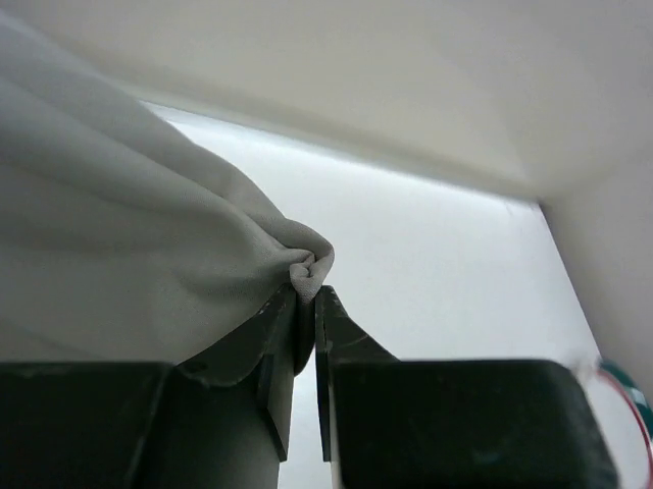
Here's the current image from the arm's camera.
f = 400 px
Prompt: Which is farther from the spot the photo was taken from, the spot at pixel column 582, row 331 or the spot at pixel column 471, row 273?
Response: The spot at pixel column 582, row 331.

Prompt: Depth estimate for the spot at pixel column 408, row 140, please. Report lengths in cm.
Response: 50.8 cm.

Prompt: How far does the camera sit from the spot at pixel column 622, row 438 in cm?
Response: 57.2 cm.

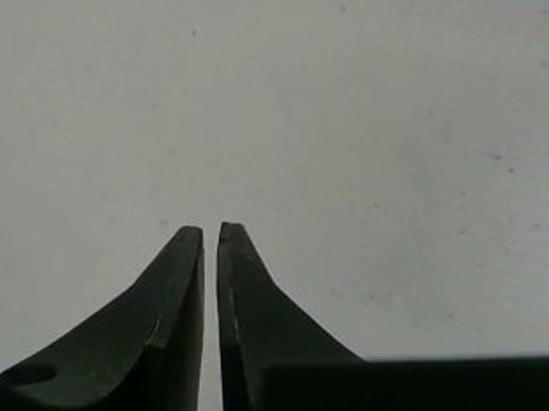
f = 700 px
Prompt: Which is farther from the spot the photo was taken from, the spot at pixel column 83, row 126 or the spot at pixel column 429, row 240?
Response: The spot at pixel column 83, row 126.

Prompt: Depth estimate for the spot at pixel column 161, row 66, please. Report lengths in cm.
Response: 36.4 cm.

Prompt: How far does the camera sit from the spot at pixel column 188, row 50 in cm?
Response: 35.9 cm.

